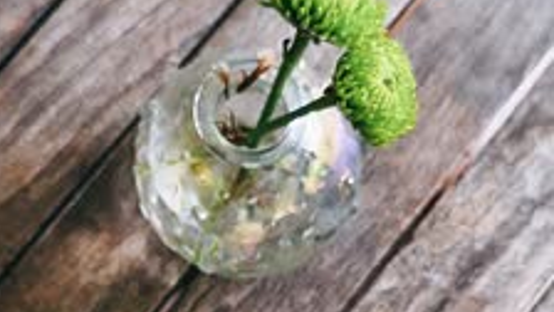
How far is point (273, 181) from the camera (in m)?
0.891
